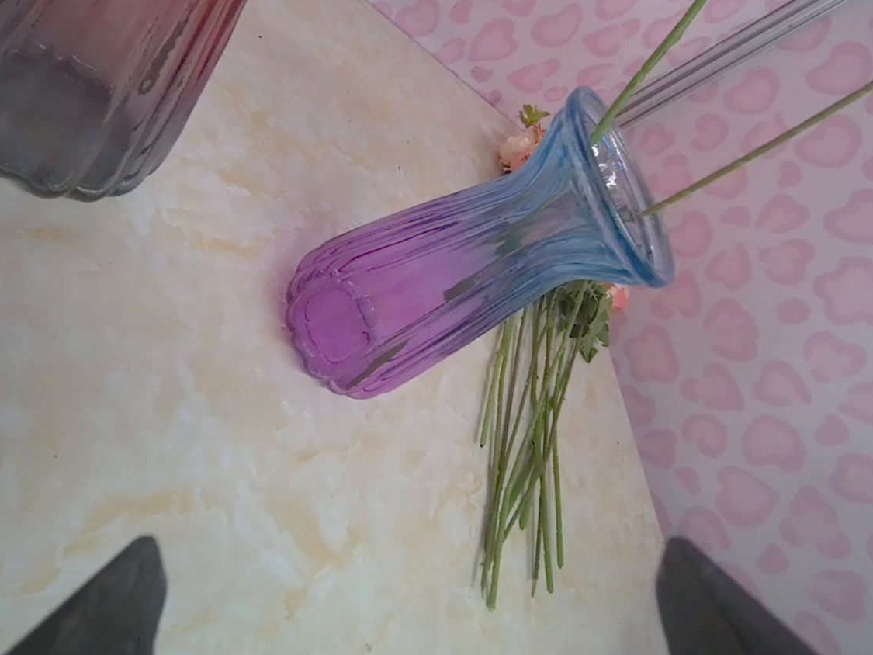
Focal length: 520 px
Q1. find the forward offset of the vase seen at [81, 35] from the fingertips along the gripper's pointing direction
A1. 6.2 in.

Q2. Compute the x-y correction (tool frame, no approach) needed to point the gripper at the vase seen at [81, 35].
A2. 4.8 in left, 2.9 in up.

